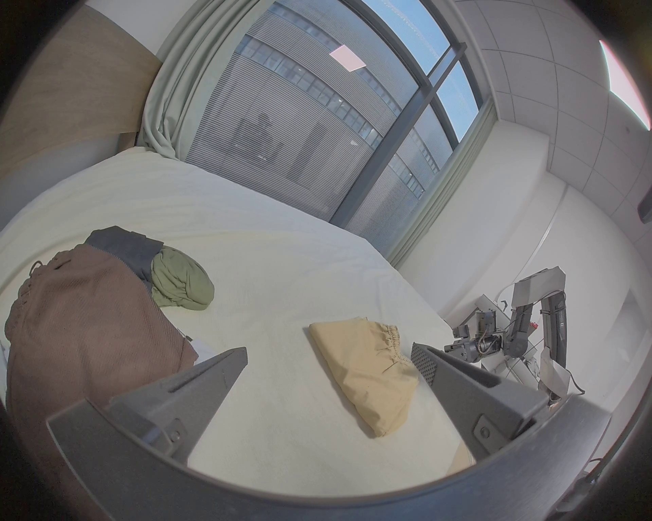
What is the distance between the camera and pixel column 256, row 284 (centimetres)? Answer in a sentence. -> Pixel column 256, row 284 is at a depth of 39.1 centimetres.
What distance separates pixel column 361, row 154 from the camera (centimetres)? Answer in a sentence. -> The camera is separated from pixel column 361, row 154 by 135.7 centimetres.
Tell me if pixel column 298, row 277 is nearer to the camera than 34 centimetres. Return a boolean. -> false
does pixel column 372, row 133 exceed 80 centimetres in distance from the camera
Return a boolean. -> true
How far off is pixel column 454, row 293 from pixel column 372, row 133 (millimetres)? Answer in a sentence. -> The distance of pixel column 372, row 133 from pixel column 454, row 293 is about 1849 millimetres.
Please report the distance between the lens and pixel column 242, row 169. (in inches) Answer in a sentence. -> The camera is separated from pixel column 242, row 169 by 41.0 inches.
